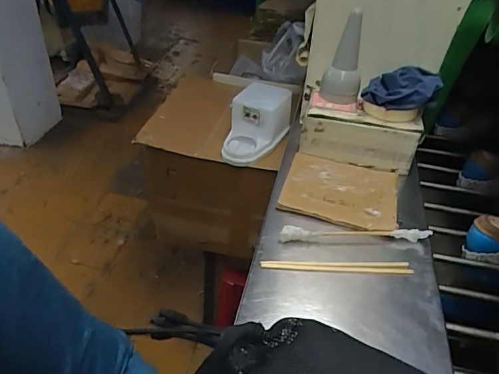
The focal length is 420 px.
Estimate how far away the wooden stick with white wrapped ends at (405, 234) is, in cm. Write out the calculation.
Endpoints: (279, 233), (432, 233)
True size ≈ 21.1 cm
Size in the image = 432 - 279 = 153 px
Depth = focal length * true size / size in the image = 420 * 21.1 / 153 = 57.9 cm
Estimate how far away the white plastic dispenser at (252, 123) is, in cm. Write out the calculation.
Endpoints: (254, 81), (254, 161)
True size ≈ 17.0 cm
Size in the image = 161 - 81 = 80 px
Depth = focal length * true size / size in the image = 420 * 17.0 / 80 = 89.2 cm
